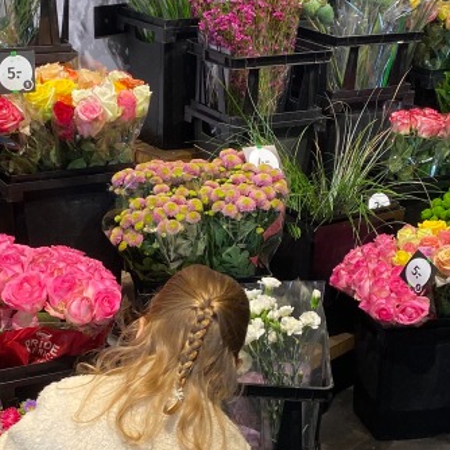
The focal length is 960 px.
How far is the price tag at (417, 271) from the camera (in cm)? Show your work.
Opposite edges: (419, 253), (418, 294)
Real span ≈ 11.5 cm
Span in the image = √((419 − 418)² + (294 − 253)²) = 41 px
Depth = focal length × real span / span in the image = 960 × 11.5 / 41 = 269.3 cm
